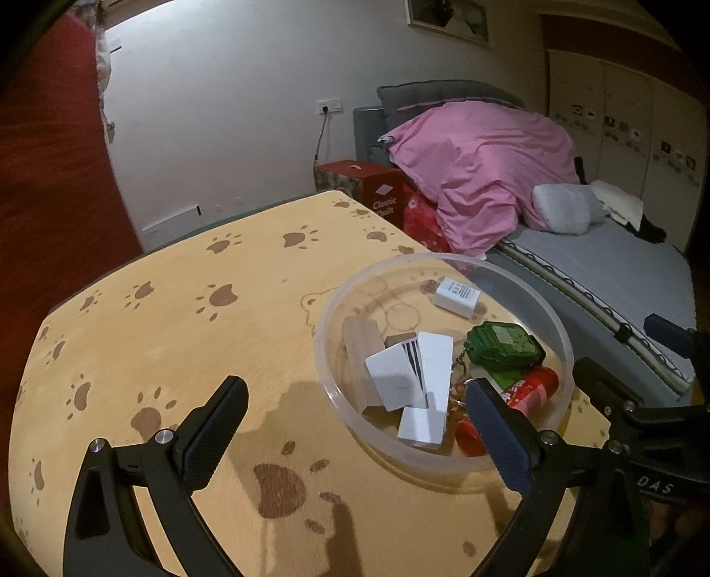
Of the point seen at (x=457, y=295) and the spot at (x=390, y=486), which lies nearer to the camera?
spot at (x=390, y=486)
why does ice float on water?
ice is less dense than liquid water.
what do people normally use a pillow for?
resting their head
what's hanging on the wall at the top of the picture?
a framed picture
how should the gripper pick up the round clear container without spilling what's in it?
grip the rim and keep it level
